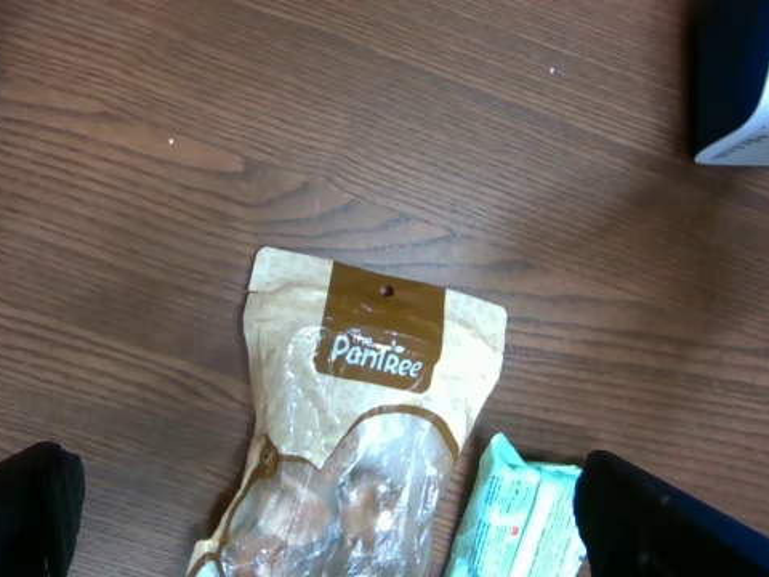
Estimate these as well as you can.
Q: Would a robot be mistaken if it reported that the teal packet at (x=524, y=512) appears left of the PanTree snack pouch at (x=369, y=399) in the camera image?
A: Yes.
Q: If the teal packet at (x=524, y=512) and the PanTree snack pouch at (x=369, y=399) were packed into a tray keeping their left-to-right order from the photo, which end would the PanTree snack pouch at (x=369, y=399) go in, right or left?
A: Left.
